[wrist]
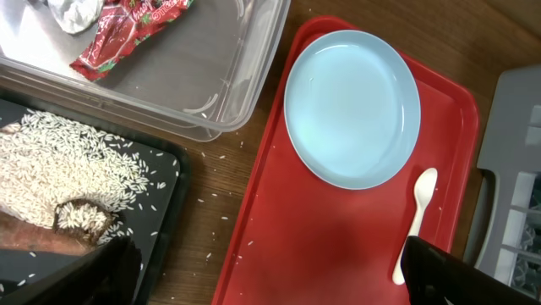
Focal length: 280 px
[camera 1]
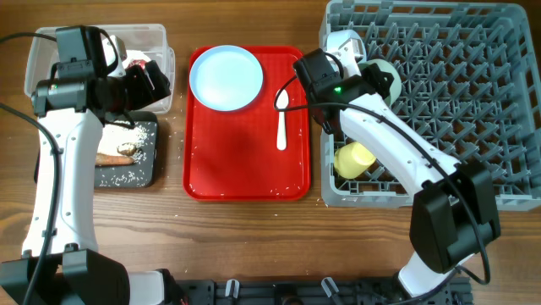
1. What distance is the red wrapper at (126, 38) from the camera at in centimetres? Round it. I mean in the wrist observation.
25
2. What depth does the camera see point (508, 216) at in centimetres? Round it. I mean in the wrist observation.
36
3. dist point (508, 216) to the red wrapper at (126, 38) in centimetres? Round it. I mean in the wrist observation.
49
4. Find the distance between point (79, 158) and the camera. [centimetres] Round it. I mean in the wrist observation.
25
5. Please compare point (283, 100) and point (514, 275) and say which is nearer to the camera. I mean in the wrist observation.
point (283, 100)
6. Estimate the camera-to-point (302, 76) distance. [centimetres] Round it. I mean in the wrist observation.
31
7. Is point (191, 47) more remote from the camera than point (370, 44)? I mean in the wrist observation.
No
